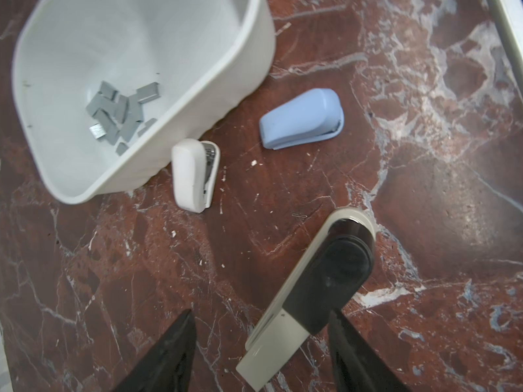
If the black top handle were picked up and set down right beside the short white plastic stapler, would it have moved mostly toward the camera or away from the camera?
away from the camera
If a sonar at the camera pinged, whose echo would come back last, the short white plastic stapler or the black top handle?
the short white plastic stapler
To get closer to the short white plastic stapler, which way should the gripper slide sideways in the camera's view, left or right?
left
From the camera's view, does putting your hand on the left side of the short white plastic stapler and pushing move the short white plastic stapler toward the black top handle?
yes
